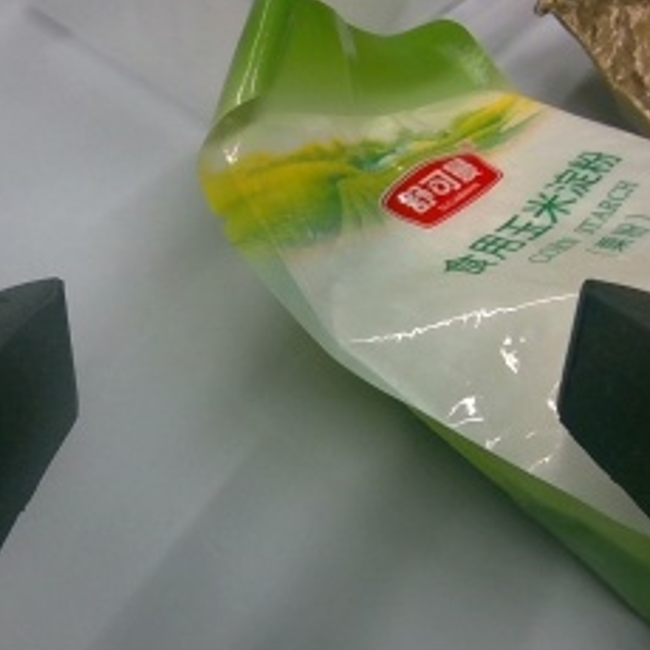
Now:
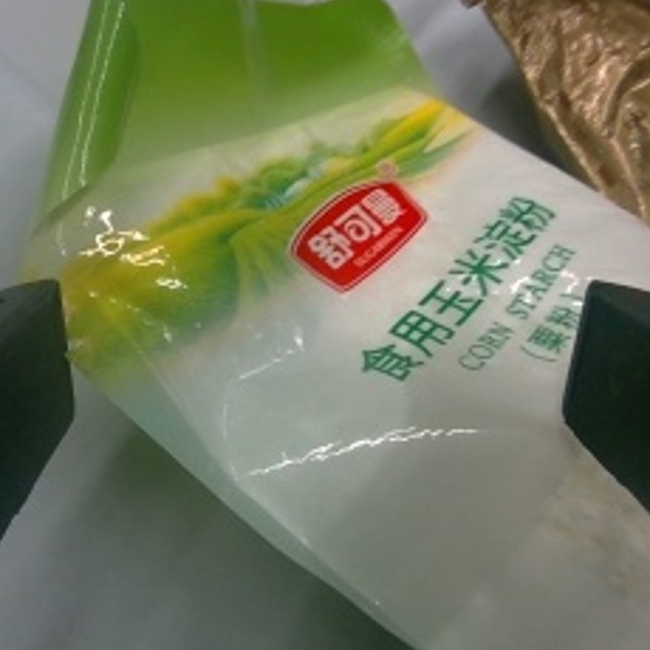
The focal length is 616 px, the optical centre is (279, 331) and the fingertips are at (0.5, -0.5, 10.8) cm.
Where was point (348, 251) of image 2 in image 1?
[432, 201]
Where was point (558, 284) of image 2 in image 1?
[623, 209]
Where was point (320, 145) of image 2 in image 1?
[407, 132]
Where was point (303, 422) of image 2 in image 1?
[395, 306]
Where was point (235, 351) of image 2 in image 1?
[341, 259]
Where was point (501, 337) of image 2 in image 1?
[569, 244]
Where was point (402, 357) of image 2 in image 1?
[479, 261]
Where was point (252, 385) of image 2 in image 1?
[354, 284]
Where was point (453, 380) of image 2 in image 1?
[524, 271]
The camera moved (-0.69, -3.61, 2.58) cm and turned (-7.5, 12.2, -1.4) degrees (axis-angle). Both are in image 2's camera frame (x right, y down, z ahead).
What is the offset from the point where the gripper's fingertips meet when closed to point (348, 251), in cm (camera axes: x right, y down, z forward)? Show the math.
In image 1: (432, 201)
Lens distortion: small
Without the rotation = (432, 201) rotated by (7.5, -12.2, 1.4) degrees = (305, 121)
Parallax in y = 121 − 251 = -130 px
Pixels from centre = 121 − 331 = -210 px
Depth = (focal length × move down − pixels from centre × move ahead) / parallax = (616 × (-3.61) − (-210) × 2.58) / (-130) = (-2223.76 − (-541.8)) / (-130) = -1681.96 / (-130) = 12.9 cm
Right of the camera = (x − centre x) × depth / focal length = (348 − 279) × 12.9 / 616 = 1.4 cm
Down from the camera = (y − centre y) × depth / focal length = (251 − 331) × 12.9 / 616 = -1.7 cm
From the fingertips = (right, down, depth) − fingertips = (1.4, -1.7, 12.9) − (0.5, -0.5, 10.8) = (0.9, -1.2, 2.1) cm
If I closed now, would that point be between the fingertips? no
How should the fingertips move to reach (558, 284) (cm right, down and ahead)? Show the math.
In image 1: (623, 209)
Lens distortion: small
Without the rotation = (623, 209) rotated by (7.5, -12.2, 1.4) degrees = (479, 144)
Parallax in y = 144 − 284 = -140 px
Pixels from centre = 144 − 331 = -187 px
Depth = (focal length × move down − pixels from centre × move ahead) / parallax = (616 × (-3.61) − (-187) × 2.58) / (-140) = (-2223.76 − (-482.46)) / (-140) = -1741.3 / (-140) = 12.4 cm
Right of the camera = (x − centre x) × depth / focal length = (558 − 279) × 12.4 / 616 = 5.6 cm
Down from the camera = (y − centre y) × depth / focal length = (284 − 331) × 12.4 / 616 = -0.9 cm
From the fingertips = (right, down, depth) − fingertips = (5.6, -0.9, 12.4) − (0.5, -0.5, 10.8) = (5.1, -0.4, 1.6) cm
If I closed now, would that point be between the fingertips? no
